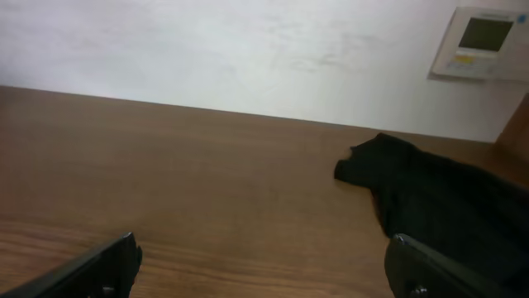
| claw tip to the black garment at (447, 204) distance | 15 in. |
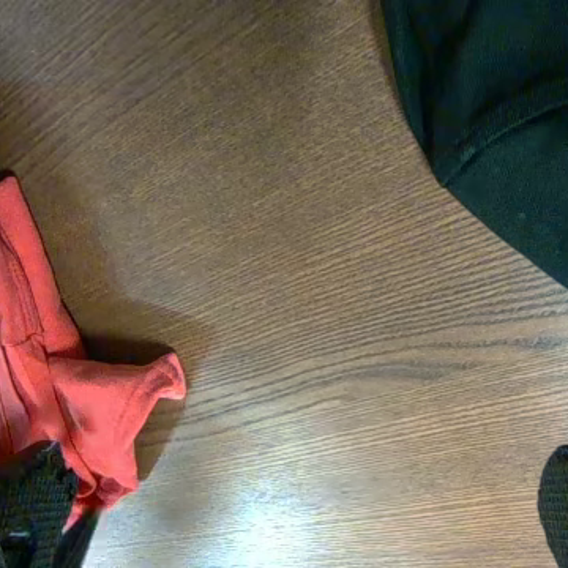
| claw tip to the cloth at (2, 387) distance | 9 in. |
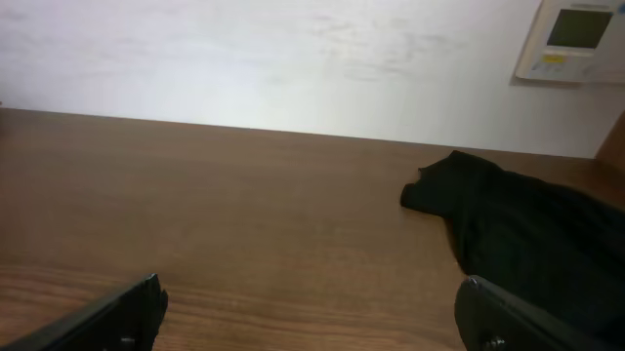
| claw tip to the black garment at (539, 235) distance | 15 in. |
